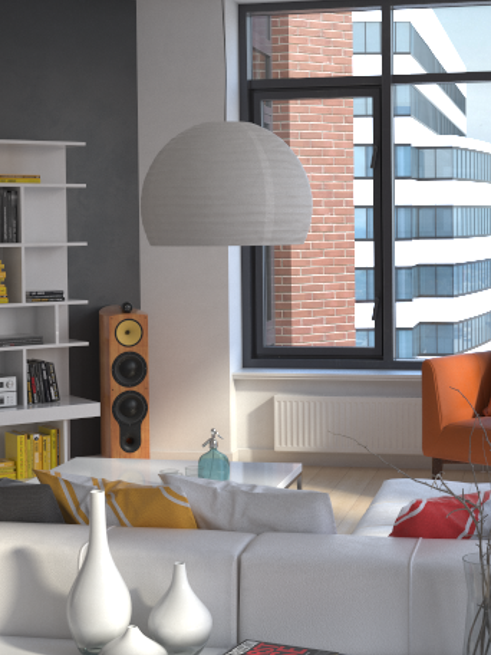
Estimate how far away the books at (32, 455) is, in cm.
754.2
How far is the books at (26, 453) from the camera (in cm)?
752.9
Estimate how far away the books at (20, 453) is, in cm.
751.0
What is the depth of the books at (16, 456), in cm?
749.1
